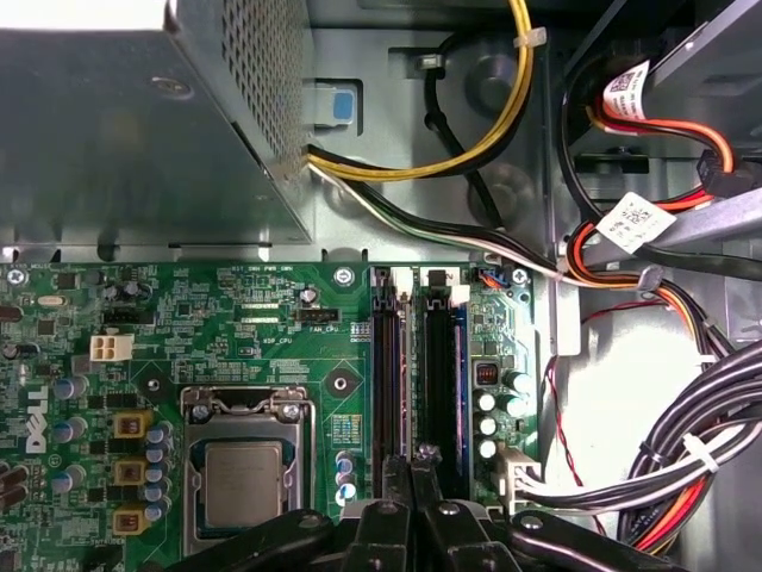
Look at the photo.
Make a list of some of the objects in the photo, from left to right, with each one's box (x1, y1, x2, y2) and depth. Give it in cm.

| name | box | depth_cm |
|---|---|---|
| green motherboard | [0, 262, 537, 572] | 18.8 |
| yellow cable | [308, 0, 533, 182] | 14.8 |
| black cable bundle | [617, 341, 762, 543] | 14.1 |

